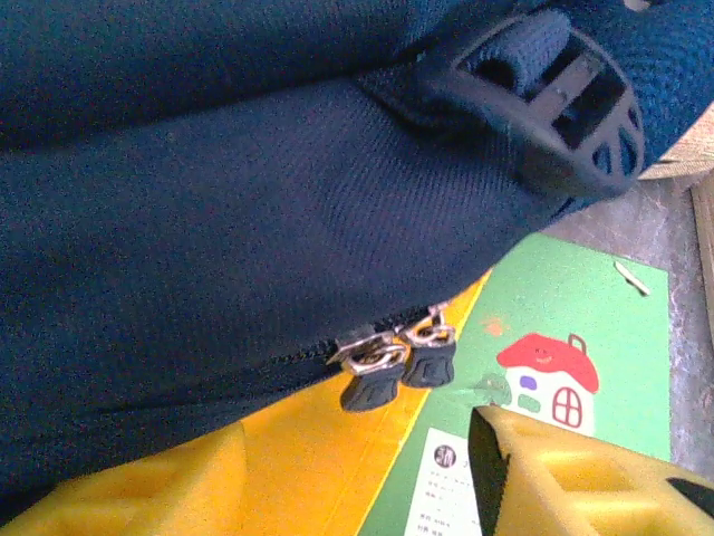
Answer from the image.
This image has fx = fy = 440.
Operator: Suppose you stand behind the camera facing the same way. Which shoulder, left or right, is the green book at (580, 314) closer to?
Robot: right
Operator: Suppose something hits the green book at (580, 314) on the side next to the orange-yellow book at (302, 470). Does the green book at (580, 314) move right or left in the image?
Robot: right
